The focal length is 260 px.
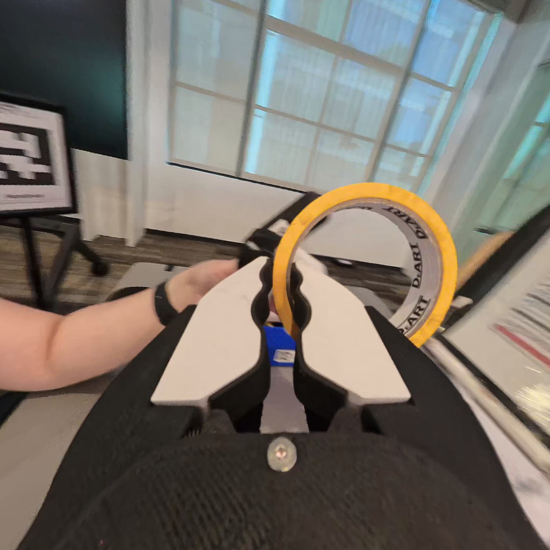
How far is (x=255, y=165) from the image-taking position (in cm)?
278.8

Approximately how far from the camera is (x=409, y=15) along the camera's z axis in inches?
93.76

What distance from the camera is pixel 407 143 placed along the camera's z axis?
9.544 feet

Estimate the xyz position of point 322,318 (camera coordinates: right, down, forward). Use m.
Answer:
(0.017, 0.015, 0.088)

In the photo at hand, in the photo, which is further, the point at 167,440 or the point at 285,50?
the point at 285,50

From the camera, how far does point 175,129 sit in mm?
2540

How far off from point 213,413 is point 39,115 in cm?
98.6

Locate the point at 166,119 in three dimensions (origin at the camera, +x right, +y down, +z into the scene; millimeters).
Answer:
(-1006, -1443, 2437)

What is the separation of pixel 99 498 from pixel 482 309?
0.484m

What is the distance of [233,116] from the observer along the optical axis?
8.403 feet

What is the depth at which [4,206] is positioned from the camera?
72.0 centimetres

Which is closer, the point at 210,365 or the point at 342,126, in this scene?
the point at 210,365

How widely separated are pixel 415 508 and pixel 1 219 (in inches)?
40.85

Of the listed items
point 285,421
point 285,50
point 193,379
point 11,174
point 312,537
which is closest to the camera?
point 312,537

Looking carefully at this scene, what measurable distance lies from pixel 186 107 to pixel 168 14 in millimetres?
631

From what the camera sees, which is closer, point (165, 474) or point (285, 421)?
point (165, 474)

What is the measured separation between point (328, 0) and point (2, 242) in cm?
336.7

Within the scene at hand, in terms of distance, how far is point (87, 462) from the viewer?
0.054 meters

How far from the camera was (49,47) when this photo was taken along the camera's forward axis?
104.5cm

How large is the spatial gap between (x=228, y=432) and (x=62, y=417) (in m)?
0.413

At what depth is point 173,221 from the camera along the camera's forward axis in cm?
284.5

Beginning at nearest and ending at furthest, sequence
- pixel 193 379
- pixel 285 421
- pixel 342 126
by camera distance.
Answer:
pixel 193 379, pixel 285 421, pixel 342 126

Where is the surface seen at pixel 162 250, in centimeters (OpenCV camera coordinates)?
(-108.6, -23.5, 255.4)
